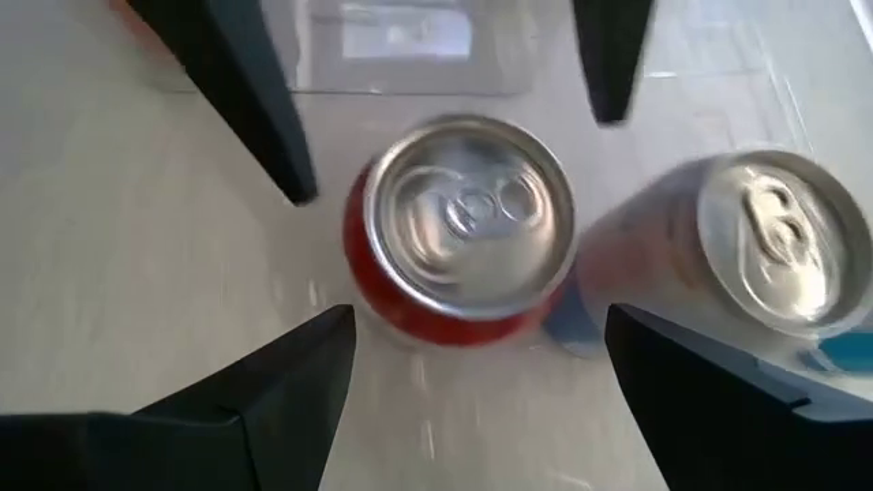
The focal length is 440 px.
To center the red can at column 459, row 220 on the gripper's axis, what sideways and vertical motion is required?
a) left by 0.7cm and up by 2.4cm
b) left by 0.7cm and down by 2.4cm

a

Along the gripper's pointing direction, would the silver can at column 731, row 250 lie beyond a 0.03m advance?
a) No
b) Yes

a

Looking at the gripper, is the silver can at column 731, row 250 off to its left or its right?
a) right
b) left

a

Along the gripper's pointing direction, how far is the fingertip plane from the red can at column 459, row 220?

0.8cm.

